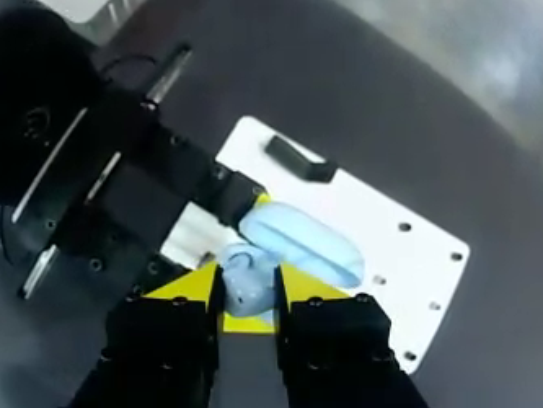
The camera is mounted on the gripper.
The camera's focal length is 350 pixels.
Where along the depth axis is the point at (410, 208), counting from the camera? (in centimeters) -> 34.4cm.
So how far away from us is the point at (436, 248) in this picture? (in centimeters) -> 34.0cm.
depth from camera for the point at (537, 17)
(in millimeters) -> 1316mm.
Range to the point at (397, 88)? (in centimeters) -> 35.4cm.
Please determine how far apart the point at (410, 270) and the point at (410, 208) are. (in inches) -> 2.6in.
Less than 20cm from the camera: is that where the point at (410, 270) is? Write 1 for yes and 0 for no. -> 0
